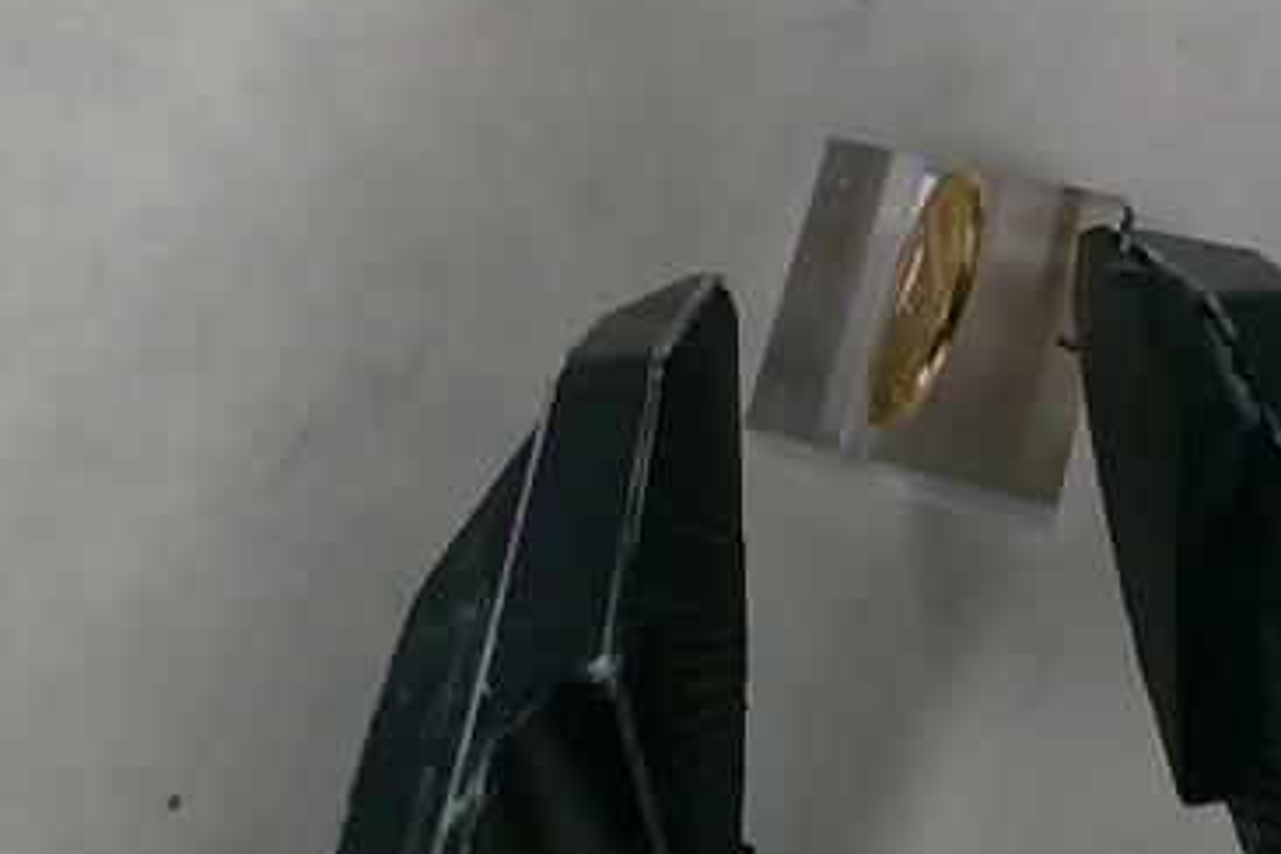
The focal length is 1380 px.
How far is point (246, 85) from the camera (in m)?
0.169
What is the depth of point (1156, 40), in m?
0.154
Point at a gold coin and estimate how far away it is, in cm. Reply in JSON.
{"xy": [936, 267], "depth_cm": 13.0}
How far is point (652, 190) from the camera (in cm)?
15.6
